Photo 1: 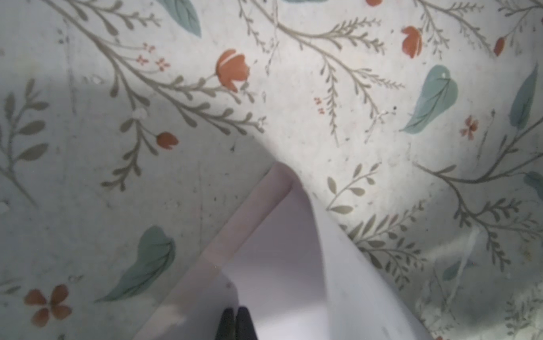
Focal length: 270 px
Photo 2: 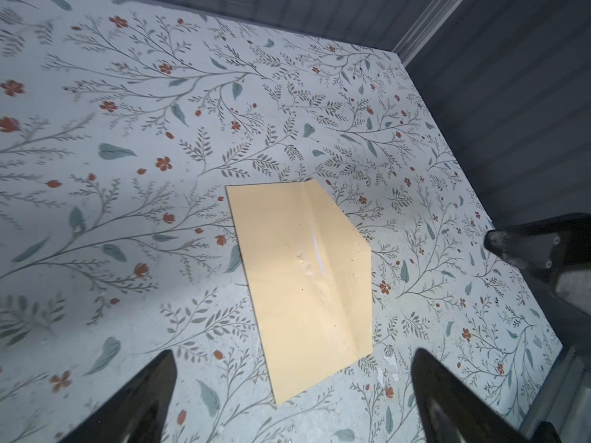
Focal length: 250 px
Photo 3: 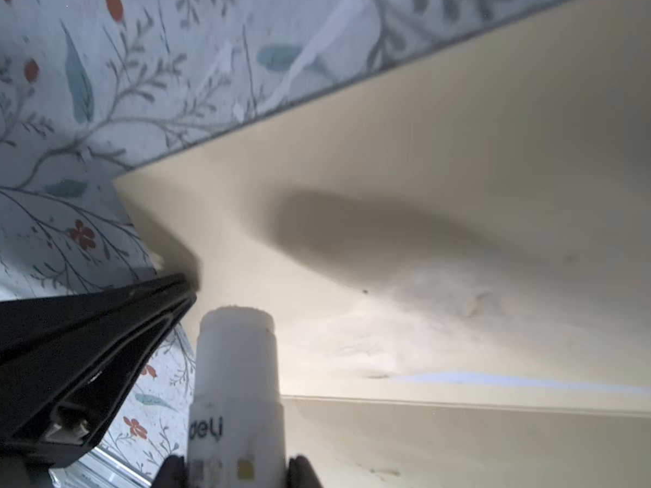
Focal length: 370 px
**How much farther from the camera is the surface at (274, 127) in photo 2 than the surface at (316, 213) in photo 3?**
9.4 in

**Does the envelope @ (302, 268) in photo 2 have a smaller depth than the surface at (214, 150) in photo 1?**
No

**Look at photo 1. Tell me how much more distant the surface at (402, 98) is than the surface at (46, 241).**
Approximately 2.0 in

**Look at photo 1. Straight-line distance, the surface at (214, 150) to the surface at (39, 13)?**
Approximately 2.4 in

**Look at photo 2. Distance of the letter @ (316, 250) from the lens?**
Approximately 12.3 in

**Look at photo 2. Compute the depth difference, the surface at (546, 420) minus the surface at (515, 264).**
Approximately 6.7 in

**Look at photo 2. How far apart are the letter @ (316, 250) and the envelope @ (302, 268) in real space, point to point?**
Approximately 1.2 in

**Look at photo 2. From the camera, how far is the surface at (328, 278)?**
Approximately 11.8 in

